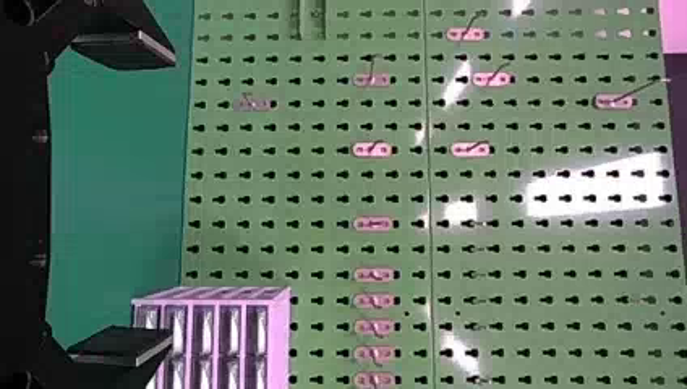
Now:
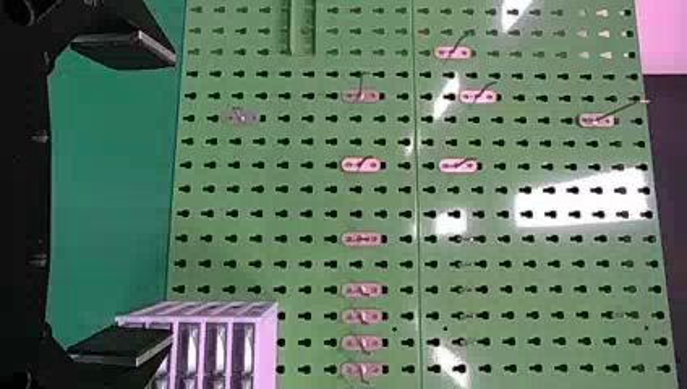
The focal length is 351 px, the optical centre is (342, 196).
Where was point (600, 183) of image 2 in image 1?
[616, 167]
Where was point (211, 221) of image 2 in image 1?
[223, 207]
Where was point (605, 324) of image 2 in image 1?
[620, 309]
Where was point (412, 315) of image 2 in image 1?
[424, 299]
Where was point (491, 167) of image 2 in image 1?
[504, 151]
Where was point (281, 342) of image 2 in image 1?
[293, 326]
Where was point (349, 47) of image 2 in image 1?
[359, 31]
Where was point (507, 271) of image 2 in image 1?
[521, 256]
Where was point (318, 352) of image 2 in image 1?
[331, 336]
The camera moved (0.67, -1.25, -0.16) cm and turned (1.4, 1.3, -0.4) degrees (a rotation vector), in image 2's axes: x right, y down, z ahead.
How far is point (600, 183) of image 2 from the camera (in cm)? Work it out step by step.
Same point in image 1: (616, 167)
Lens distortion: small
Without the rotation = (616, 167) rotated by (-1.4, -1.3, 0.4) degrees = (603, 178)
Disparity in y = 178 - 183 = -5 px, too small to triangulate
Depth ≈ 72.3 cm
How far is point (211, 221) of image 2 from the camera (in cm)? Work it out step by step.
Same point in image 1: (223, 207)
Lens distortion: small
Without the rotation = (223, 207) rotated by (-1.4, -1.3, 0.4) degrees = (214, 215)
Disparity in y = 215 - 221 = -6 px, too small to triangulate
Depth ≈ 70.7 cm
